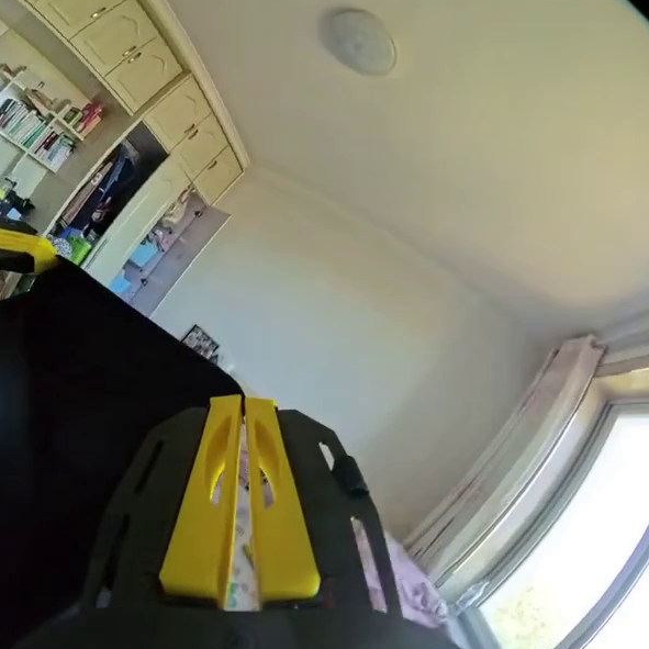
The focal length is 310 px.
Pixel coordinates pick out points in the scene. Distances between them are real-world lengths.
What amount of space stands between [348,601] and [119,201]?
2709 mm

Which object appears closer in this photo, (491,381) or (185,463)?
(185,463)

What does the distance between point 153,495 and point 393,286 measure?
241.6 cm

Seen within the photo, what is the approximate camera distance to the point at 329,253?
2.494 metres

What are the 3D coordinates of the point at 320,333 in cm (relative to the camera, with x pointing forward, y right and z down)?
(232.0, -3.1, 6.3)

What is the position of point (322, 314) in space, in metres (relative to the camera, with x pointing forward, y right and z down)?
(2.359, -0.014, -0.075)

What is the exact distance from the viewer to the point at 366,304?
92.77 inches

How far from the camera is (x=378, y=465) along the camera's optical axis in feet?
6.719

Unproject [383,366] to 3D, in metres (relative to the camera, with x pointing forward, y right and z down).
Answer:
(2.227, 0.428, 0.282)

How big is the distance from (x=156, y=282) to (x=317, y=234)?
4.866 feet

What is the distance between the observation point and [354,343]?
2.284m

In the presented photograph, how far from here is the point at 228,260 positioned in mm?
2547

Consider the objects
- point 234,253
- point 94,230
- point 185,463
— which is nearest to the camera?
point 185,463

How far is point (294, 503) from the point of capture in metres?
0.068

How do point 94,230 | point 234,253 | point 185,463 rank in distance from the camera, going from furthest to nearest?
point 234,253 → point 94,230 → point 185,463

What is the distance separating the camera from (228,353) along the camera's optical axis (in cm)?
232.9

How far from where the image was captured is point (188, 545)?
0.167 ft

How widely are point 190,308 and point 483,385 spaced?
7.784 ft

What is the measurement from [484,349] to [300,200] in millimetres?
1863

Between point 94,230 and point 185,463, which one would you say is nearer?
point 185,463

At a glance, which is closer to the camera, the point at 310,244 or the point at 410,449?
the point at 410,449

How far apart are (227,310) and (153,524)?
248.5 centimetres

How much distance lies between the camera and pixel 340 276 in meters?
2.433
